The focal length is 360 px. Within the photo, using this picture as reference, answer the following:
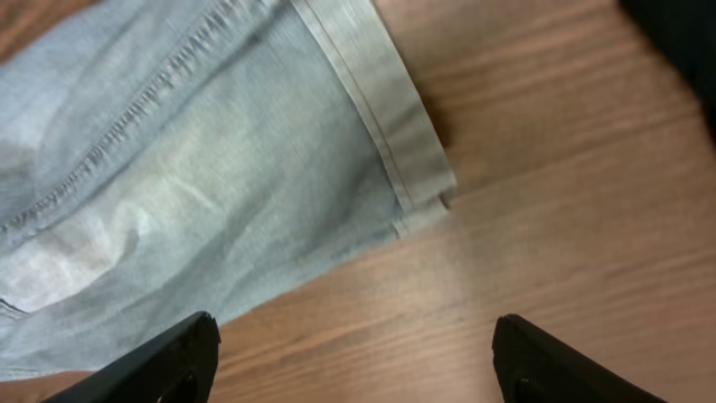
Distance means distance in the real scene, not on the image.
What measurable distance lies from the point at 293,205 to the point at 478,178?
0.397 feet

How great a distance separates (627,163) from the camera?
0.209m

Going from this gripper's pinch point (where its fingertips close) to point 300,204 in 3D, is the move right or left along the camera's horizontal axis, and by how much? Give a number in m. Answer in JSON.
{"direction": "left", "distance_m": 0.037}

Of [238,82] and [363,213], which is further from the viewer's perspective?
[363,213]

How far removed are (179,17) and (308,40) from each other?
0.250 feet

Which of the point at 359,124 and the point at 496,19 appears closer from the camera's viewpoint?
the point at 496,19

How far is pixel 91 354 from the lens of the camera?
334 mm

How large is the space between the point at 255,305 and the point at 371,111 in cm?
17.7

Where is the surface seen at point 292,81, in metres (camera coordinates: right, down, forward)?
(-0.037, -0.070, 0.213)

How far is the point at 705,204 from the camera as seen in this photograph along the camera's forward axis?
0.213 meters

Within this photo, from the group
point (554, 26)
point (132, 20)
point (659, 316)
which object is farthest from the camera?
point (659, 316)

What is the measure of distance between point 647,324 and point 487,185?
0.157m

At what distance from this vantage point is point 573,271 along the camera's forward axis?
0.791 feet

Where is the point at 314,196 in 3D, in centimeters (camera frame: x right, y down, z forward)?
(-2.6, -0.2, 24.2)

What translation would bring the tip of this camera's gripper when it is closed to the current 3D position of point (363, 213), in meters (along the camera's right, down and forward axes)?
(0.006, -0.026, 0.148)

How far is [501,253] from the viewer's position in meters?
0.242

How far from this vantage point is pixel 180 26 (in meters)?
0.208

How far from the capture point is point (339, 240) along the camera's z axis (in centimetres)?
25.3

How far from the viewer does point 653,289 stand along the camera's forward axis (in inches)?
9.41

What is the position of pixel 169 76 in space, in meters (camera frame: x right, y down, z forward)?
(-0.114, -0.076, 0.221)

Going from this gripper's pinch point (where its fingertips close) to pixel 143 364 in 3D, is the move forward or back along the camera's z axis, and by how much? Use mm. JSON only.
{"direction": "back", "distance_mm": 30}

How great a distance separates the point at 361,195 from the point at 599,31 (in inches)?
6.14

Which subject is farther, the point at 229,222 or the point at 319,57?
the point at 229,222

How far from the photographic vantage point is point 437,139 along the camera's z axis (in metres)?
0.217

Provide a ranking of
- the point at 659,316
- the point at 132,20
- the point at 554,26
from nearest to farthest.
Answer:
the point at 554,26 < the point at 132,20 < the point at 659,316

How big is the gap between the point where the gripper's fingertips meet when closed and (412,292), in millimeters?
177

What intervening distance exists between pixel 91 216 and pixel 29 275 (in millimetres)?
98
